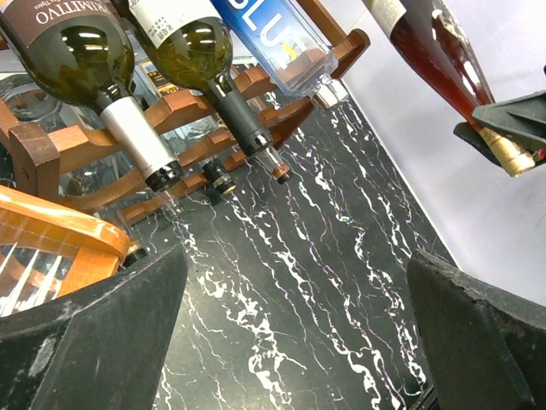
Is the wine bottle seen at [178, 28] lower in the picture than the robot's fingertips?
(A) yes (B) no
(B) no
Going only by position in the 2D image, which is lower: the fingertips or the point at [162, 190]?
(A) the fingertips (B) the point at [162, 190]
(A) the fingertips
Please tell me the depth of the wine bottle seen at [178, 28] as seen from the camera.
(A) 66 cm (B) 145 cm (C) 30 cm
(C) 30 cm
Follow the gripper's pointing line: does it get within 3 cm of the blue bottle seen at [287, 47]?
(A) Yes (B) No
(B) No
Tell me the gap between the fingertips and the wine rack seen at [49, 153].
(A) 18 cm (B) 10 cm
(A) 18 cm
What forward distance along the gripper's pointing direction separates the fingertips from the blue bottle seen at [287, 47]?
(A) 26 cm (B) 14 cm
(A) 26 cm
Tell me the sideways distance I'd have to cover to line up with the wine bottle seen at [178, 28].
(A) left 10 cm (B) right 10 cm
(A) left 10 cm
